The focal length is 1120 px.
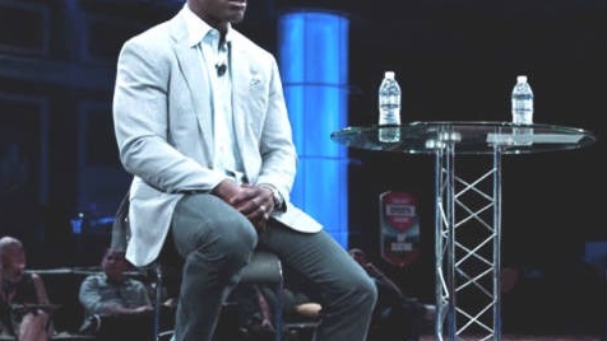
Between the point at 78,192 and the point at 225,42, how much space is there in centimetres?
968

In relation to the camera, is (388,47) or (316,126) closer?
(316,126)

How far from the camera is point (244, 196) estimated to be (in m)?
2.62

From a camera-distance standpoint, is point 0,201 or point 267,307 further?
point 0,201

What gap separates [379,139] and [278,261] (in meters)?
0.41

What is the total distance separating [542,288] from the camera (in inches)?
524

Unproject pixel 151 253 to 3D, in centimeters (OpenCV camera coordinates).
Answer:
(-36, 20, 272)

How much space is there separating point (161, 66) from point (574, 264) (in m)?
11.5

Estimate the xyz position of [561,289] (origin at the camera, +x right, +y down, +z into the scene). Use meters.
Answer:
(3.11, 1.44, 13.26)

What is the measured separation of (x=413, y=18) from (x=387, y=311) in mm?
6758

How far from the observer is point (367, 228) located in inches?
568

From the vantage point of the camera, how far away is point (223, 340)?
787 centimetres

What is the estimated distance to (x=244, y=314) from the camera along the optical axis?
26.7 feet

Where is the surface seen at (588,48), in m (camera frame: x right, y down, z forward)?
(3.81, -1.63, 14.66)

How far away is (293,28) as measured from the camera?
1210 centimetres

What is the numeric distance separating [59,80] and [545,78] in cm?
664

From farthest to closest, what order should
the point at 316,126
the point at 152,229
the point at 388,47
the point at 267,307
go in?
the point at 388,47 > the point at 316,126 > the point at 267,307 > the point at 152,229

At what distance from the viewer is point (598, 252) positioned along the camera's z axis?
14502 mm

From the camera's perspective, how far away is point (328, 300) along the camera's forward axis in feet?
9.11

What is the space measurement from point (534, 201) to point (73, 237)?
21.9ft

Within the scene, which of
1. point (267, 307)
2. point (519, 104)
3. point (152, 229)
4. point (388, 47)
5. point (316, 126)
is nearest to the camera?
point (152, 229)

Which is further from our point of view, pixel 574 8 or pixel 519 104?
pixel 574 8

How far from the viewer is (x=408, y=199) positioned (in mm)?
14537
